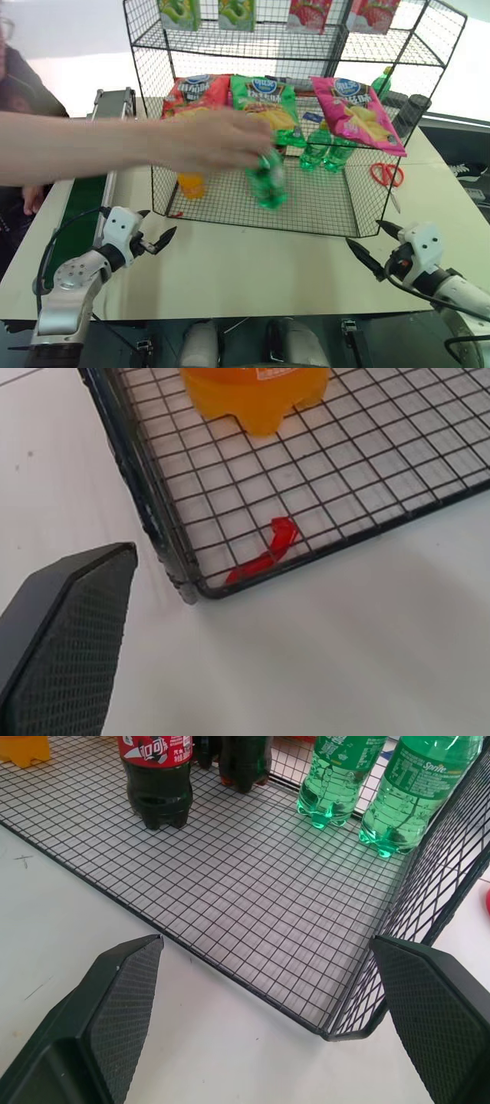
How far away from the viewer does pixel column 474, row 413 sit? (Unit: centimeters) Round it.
roughly 21 cm

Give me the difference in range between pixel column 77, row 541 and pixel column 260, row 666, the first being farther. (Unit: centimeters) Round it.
roughly 4 cm

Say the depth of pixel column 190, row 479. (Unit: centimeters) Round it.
roughly 22 cm

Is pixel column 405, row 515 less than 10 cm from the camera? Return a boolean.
false

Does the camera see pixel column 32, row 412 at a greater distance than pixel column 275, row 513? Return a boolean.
true

